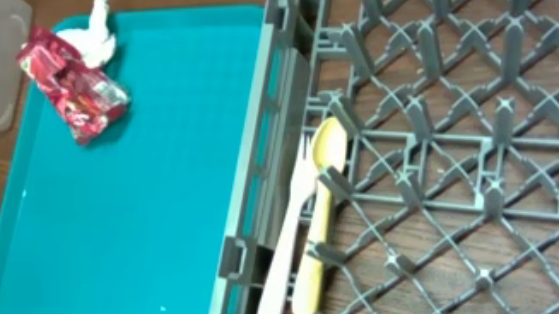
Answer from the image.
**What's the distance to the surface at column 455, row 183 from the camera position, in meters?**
around 0.439 meters

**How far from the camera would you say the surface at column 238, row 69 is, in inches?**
around 21.1 inches

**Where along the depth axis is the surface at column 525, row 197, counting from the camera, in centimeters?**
around 42.2 centimeters

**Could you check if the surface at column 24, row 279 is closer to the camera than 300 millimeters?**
no

